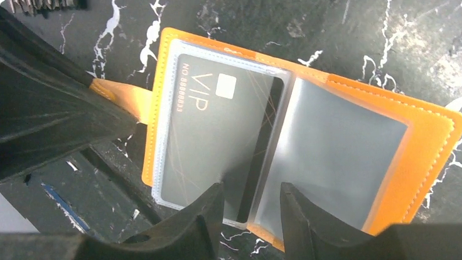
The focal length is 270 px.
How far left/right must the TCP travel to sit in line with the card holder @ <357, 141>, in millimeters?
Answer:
The lateral offset of the card holder @ <357, 141> from the gripper fingertips is 50 millimeters to the right.
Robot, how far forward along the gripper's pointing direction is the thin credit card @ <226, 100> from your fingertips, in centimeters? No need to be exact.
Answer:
Along where the gripper points, the separation between its tips and the thin credit card @ <226, 100> is 3 centimeters.
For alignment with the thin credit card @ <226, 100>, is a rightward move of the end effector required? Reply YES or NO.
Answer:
NO.
